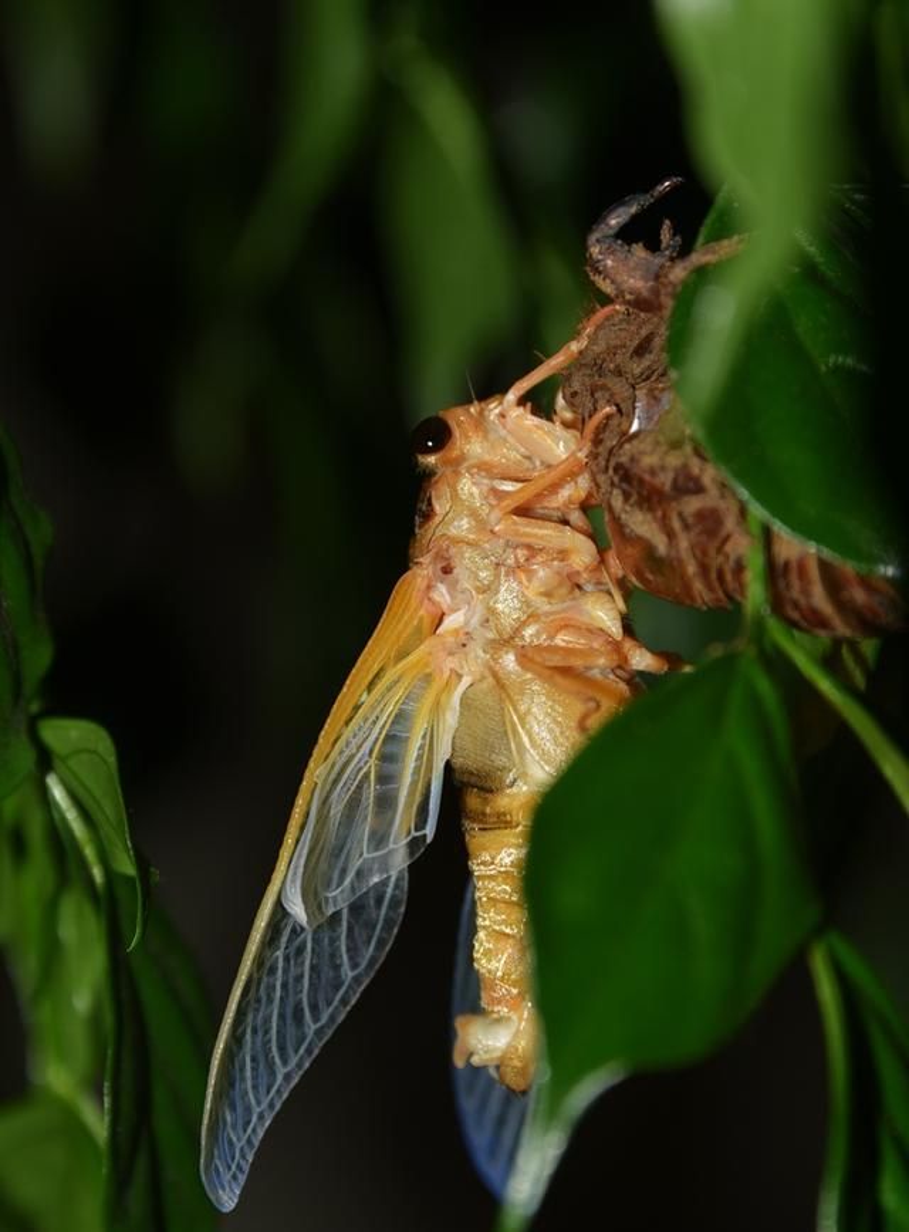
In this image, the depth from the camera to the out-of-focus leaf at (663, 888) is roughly fifteen centimetres.
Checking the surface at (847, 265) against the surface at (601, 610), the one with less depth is the surface at (847, 265).
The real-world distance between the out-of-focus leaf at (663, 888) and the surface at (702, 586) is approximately three centimetres.
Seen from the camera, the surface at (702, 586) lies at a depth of seventeen centimetres.
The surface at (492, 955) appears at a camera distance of twenty-one centimetres.
